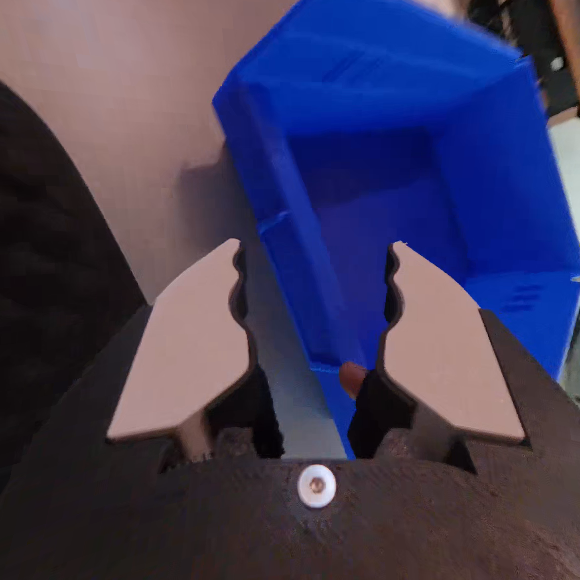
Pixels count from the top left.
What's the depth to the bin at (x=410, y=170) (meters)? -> Looks like 0.299 meters.
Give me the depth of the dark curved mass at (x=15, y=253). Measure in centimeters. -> Close to 10.9 centimeters.
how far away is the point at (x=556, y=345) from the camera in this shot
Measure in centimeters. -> Somewhere near 20.4 centimeters.
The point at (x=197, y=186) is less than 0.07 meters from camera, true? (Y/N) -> N
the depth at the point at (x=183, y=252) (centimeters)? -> Around 16.1 centimeters.
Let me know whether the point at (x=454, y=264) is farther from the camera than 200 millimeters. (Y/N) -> Y
